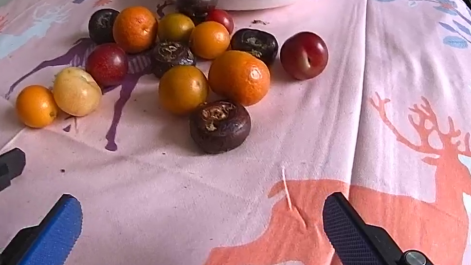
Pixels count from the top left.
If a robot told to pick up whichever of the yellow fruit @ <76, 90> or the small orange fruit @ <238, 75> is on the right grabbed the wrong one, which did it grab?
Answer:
The yellow fruit.
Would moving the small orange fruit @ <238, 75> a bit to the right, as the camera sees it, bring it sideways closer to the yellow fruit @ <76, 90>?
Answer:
No.
